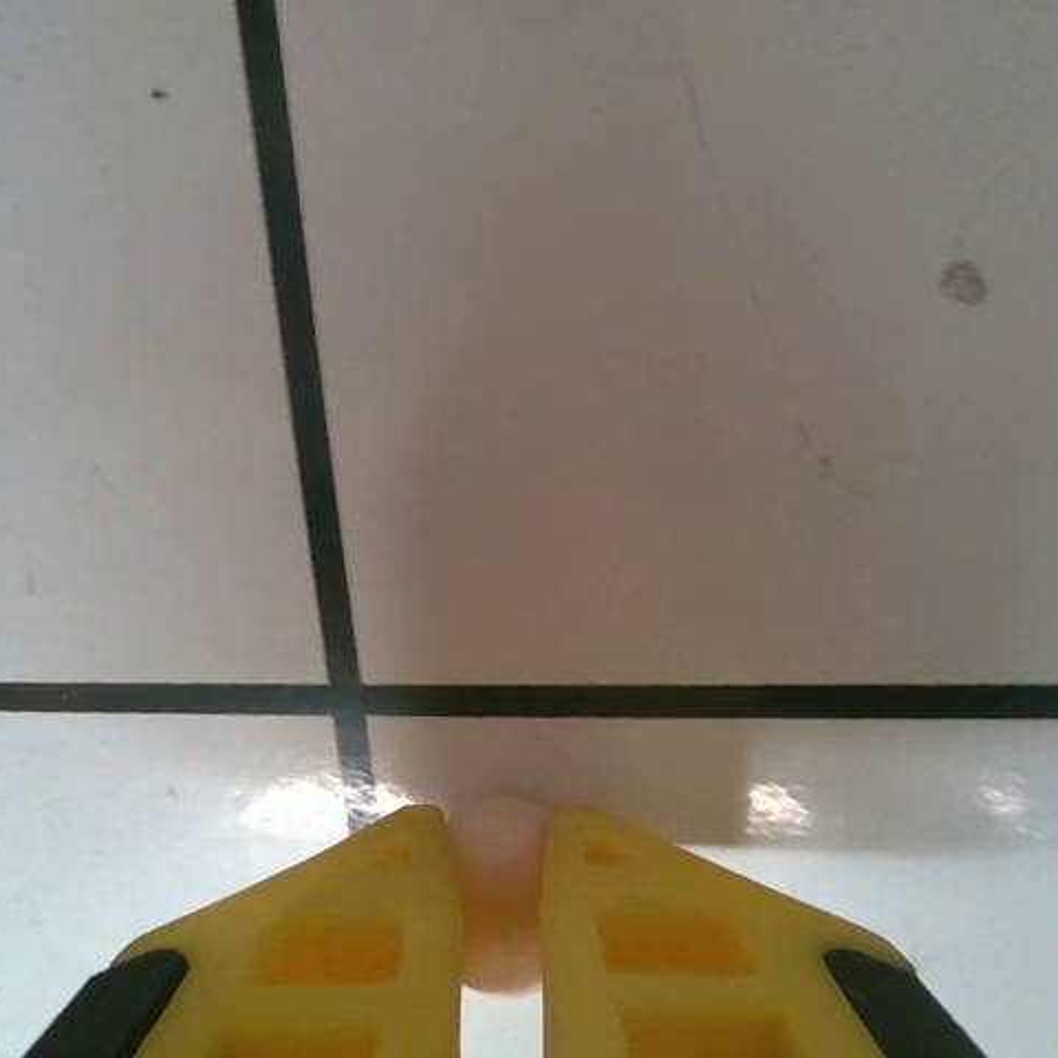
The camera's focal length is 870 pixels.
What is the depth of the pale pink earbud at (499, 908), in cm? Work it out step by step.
Actual span: about 2.0 cm
Endpoints: (499, 801), (499, 992)
Span in the image = 992 - 801 = 191 px
Distance from the camera = focal length * actual span / span in the image = 870 * 2.0 / 191 = 9.1 cm
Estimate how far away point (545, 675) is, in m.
0.10
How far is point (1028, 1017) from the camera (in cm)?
9.8
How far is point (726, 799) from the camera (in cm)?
9.6
